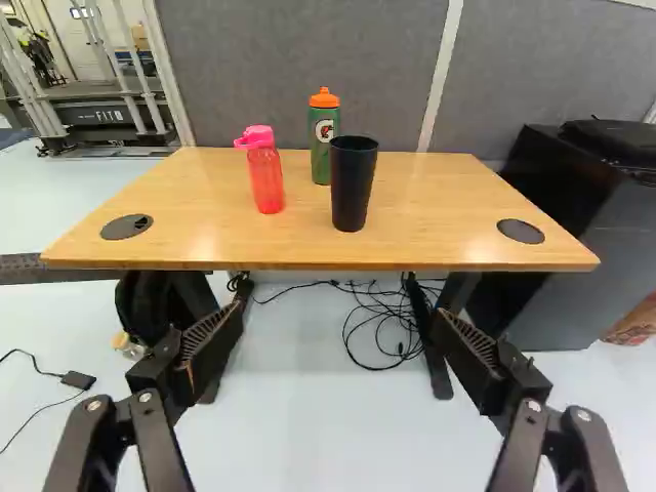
Which has more distance from the camera: the spot at (474, 451) or the spot at (318, 173)?
Answer:
spot at (474, 451)
I want to know how far the spot at (210, 260) is from the spot at (310, 86). Give it in cm. Round it. Just the number.
Answer:
69
Is it the case that the spot at (310, 86) is closer to the camera than the spot at (210, 260)? Write 1 for yes and 0 for no.
Answer:
0
camera to the spot at (444, 181) longer than camera to the spot at (68, 360)? Write 1 for yes and 0 for no.
Answer:
0
I want to know how far the spot at (297, 169) is from the camera. Give it in cm. Round it. Just the number.
Answer:
76
